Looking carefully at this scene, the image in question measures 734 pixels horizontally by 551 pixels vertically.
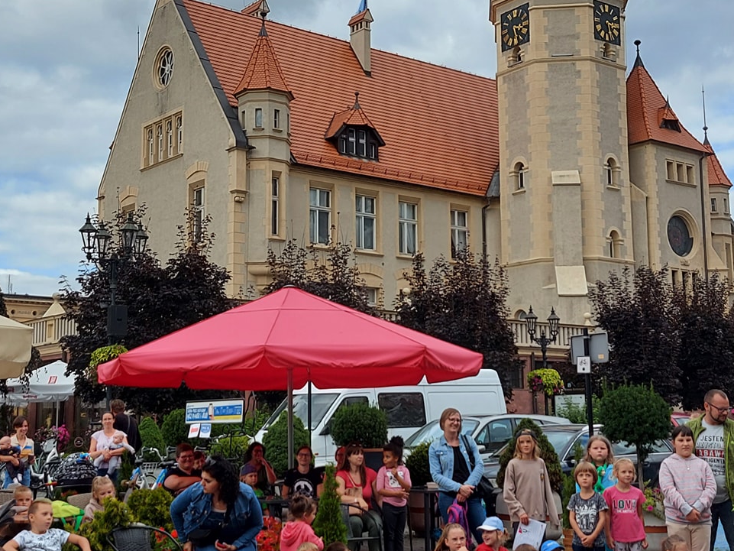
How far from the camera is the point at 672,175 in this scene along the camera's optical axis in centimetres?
4626

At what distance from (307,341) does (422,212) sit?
33962 millimetres

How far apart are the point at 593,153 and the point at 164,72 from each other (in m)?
17.2

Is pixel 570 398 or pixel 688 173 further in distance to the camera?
pixel 688 173

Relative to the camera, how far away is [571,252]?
135 ft

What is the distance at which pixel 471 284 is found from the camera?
34785 millimetres

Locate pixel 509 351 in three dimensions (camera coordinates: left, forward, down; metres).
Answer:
(-4.38, 34.51, 2.30)

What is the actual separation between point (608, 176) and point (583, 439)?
82.5ft

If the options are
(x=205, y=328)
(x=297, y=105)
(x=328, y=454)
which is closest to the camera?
(x=205, y=328)

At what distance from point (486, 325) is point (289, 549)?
77.5 feet

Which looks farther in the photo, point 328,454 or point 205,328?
point 328,454

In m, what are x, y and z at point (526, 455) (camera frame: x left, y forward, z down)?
(-1.67, 11.82, 1.88)

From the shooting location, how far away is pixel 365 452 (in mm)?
18891

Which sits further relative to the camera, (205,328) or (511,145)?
(511,145)

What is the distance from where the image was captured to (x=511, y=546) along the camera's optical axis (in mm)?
11631

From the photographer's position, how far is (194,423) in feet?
46.9

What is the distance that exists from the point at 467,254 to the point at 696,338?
8.05 meters

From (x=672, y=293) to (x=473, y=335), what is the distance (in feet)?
24.9

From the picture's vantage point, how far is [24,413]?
36960 millimetres

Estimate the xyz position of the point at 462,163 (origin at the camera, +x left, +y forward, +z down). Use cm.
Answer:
(-405, 4751, -474)

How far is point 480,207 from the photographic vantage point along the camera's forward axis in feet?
153

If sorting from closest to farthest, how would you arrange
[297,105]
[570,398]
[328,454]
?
[328,454], [570,398], [297,105]

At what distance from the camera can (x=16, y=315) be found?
6141cm
